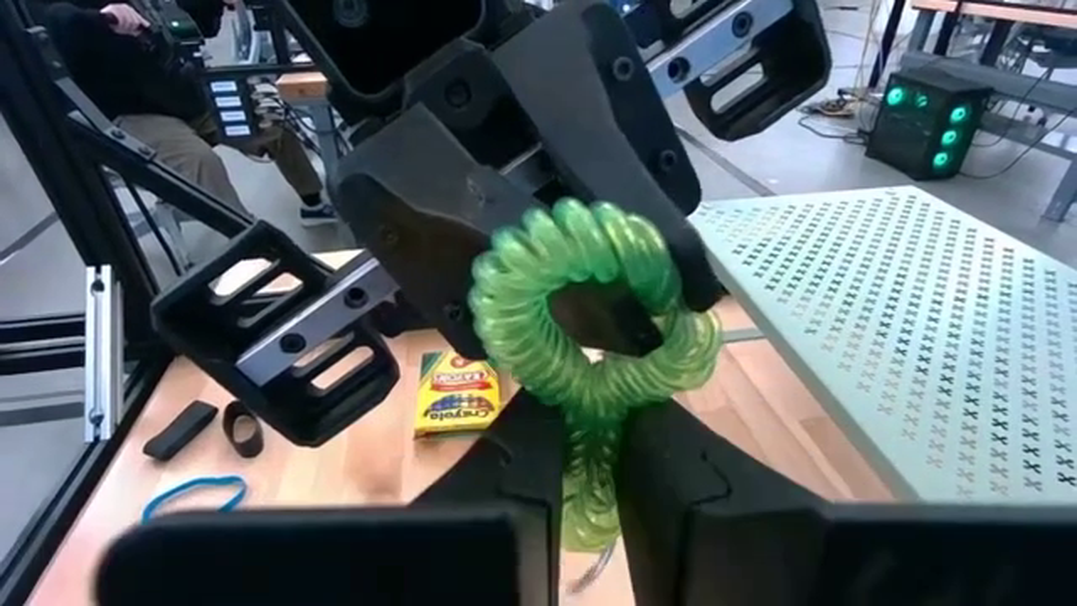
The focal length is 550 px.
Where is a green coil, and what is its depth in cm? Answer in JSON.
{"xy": [578, 244], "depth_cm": 7.8}
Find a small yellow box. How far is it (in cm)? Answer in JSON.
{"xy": [458, 379], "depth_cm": 49.8}
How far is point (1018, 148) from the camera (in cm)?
314.3
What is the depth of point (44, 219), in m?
2.741
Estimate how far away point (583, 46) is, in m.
0.112
